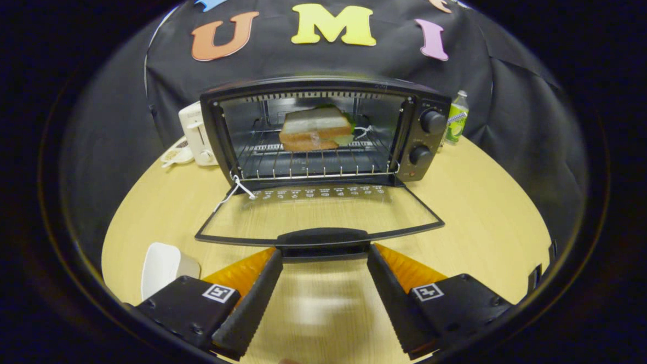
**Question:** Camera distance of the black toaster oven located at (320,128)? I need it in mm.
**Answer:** The black toaster oven located at (320,128) sits about 238 millimeters away.

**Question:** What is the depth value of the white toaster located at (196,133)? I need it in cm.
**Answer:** 26.9 centimeters from the camera.

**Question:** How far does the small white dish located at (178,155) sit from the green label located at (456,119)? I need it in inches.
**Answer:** The distance is about 27.8 inches.

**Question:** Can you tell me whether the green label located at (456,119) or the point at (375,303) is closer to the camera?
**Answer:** It looks like the point at (375,303) is nearer.

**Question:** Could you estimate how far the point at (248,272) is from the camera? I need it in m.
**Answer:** I'd say 0.098 meters.

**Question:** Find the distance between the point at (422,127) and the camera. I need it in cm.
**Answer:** The point at (422,127) sits about 20.6 centimeters away.

